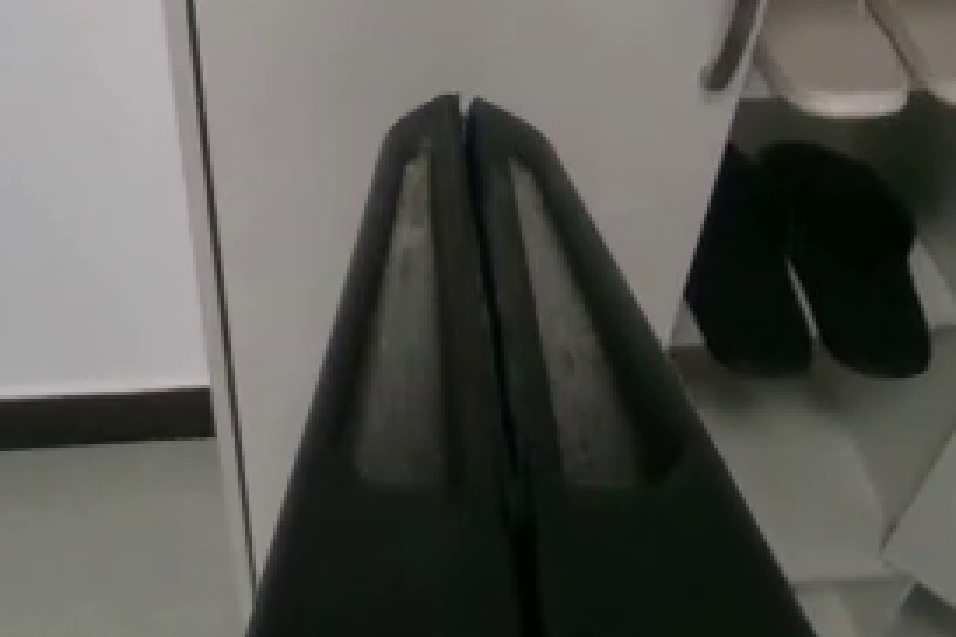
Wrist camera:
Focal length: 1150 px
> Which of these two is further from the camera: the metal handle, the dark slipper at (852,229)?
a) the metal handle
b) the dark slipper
b
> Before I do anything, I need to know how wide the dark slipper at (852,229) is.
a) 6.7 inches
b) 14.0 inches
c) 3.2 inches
c
